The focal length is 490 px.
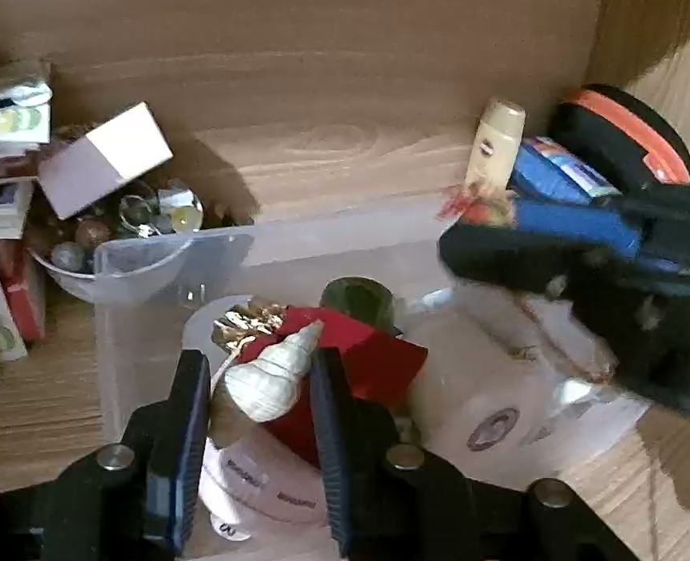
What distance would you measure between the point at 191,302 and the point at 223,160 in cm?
12.4

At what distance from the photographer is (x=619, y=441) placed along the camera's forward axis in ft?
0.87

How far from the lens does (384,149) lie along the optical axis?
0.40m

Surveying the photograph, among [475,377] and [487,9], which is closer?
[475,377]

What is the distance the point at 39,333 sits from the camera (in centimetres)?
23.3

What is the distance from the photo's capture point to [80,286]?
0.789 ft

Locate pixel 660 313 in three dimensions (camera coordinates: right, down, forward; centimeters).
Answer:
(6.9, 0.8, 9.0)

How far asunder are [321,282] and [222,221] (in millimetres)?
81

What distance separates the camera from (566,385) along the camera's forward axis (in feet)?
0.74

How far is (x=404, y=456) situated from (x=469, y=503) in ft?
0.05

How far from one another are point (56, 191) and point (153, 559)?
0.22 m

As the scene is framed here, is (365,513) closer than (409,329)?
Yes

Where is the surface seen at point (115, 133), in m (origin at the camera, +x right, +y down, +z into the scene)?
(-0.117, -0.075, 0.224)

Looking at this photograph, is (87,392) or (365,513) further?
(87,392)

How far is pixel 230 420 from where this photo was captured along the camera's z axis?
0.12m

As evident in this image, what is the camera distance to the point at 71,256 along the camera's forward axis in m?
0.23

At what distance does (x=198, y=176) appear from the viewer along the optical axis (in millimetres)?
337
